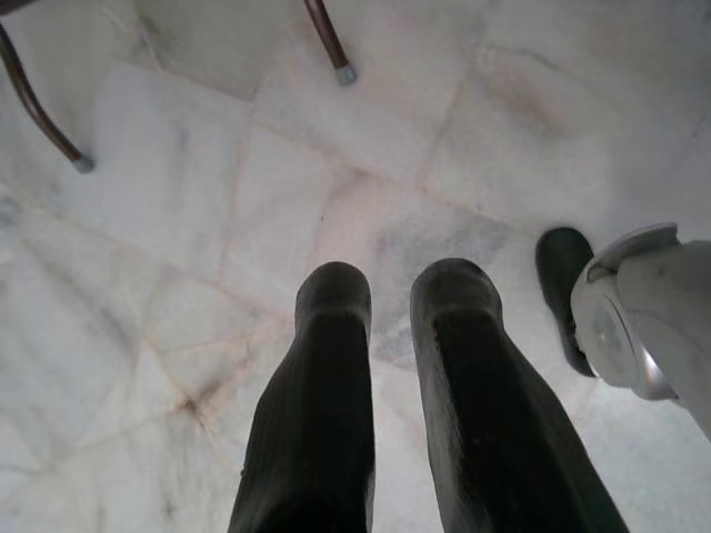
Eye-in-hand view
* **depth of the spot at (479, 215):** 59 cm
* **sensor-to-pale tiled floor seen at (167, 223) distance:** 72 cm
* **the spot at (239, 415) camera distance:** 73 cm
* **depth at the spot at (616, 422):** 59 cm
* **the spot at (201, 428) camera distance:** 75 cm
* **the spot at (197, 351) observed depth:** 74 cm
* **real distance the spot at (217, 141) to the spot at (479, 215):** 40 cm
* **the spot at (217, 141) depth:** 68 cm
